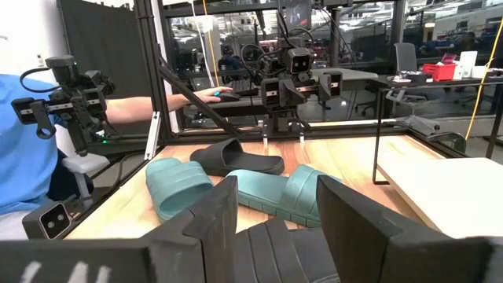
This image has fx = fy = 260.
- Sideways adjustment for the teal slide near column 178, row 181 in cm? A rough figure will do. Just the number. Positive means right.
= -14
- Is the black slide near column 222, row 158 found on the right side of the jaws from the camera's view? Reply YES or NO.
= NO
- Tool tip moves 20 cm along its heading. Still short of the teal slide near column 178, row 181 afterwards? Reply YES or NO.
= YES
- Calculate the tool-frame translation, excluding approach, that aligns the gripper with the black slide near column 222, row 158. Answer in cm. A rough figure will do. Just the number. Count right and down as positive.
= (-8, 17)
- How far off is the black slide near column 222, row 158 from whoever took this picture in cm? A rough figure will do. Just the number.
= 55
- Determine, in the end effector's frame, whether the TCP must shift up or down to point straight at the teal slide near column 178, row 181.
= down
